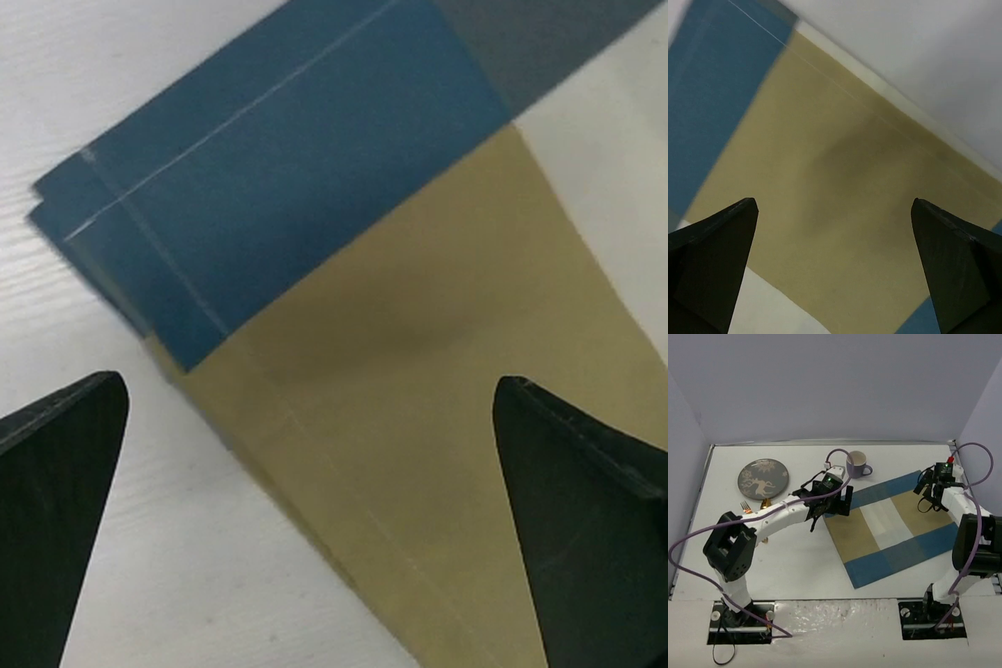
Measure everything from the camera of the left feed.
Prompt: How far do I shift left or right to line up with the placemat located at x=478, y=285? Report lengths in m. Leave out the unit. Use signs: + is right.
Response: +0.057

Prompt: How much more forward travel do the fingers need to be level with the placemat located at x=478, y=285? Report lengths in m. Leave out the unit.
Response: 0.077

